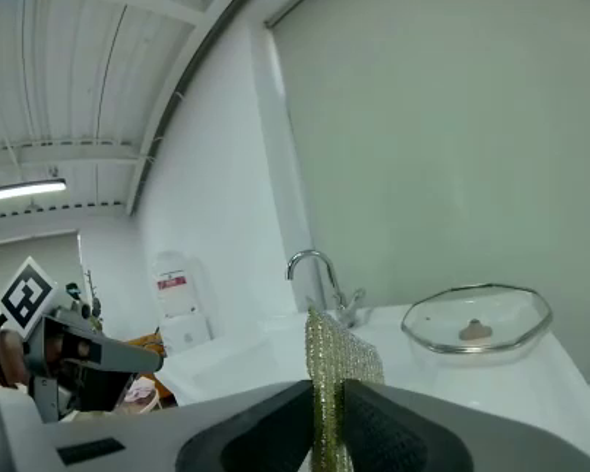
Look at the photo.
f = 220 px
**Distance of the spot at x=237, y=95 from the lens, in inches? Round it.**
Approximately 46 in

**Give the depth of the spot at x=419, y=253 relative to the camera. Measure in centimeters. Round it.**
Approximately 66 cm

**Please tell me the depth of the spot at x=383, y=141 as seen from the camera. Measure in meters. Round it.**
Approximately 0.76 m

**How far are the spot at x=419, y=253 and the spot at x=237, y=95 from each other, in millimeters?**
Approximately 1231 mm

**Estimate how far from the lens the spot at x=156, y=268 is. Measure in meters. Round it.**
Approximately 1.53 m

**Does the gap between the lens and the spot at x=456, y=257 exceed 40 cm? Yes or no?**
Yes

